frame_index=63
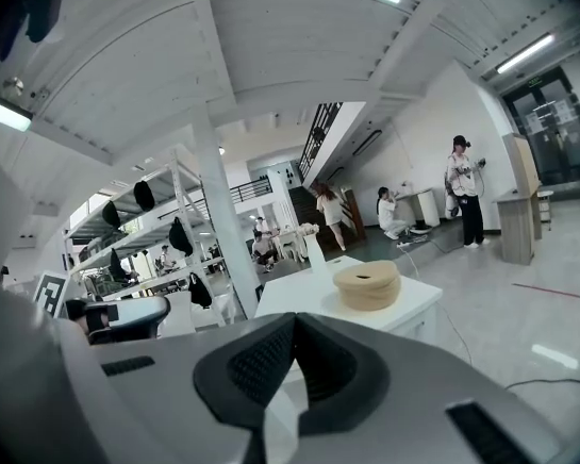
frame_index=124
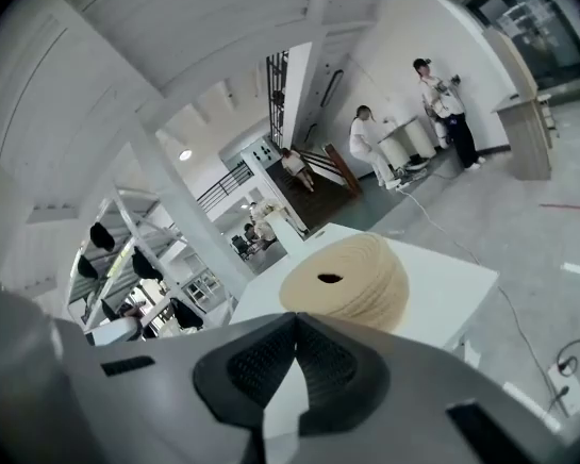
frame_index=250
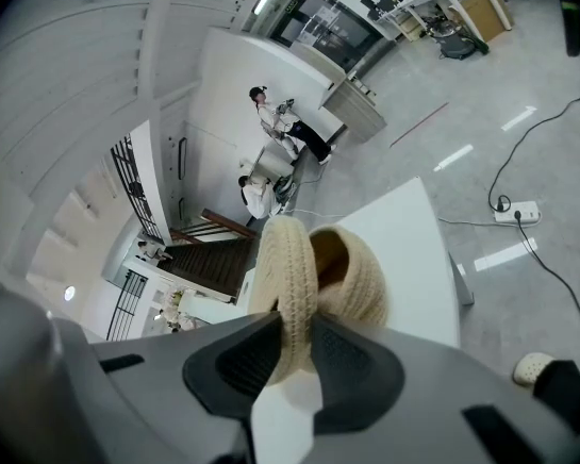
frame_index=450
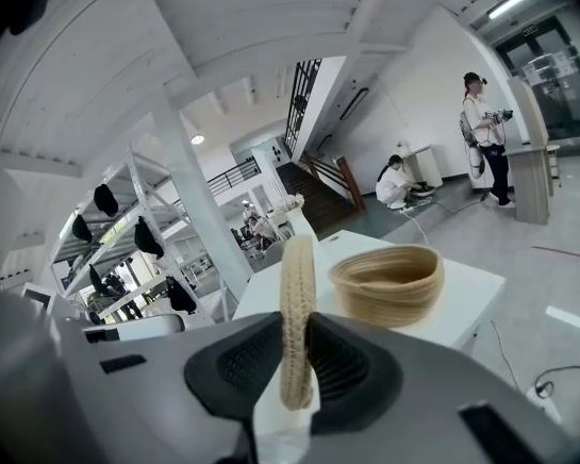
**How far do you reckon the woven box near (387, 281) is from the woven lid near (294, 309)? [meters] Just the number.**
0.29

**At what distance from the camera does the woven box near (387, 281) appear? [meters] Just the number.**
0.30

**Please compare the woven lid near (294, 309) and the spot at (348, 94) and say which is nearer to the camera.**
woven lid near (294, 309)

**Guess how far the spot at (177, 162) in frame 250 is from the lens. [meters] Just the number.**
3.11

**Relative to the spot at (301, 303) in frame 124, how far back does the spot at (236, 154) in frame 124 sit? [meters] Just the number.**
5.97

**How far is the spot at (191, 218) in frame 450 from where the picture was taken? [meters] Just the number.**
1.24

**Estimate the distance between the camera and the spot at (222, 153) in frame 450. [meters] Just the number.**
5.92

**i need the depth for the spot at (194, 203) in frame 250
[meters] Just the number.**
4.53

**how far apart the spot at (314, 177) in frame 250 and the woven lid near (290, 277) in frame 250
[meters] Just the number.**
2.44

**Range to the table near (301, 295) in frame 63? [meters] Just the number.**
0.68

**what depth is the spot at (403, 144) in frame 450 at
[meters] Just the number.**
2.52

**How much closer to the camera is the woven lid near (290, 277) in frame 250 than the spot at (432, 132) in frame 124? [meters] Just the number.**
1.69

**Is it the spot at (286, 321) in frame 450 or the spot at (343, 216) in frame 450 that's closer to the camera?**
spot at (286, 321) in frame 450

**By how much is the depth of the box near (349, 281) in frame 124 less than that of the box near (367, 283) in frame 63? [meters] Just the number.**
0.22

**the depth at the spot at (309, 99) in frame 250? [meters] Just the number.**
2.10

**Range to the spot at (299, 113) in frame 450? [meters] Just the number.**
4.05

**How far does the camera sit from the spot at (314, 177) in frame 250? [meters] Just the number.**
2.36

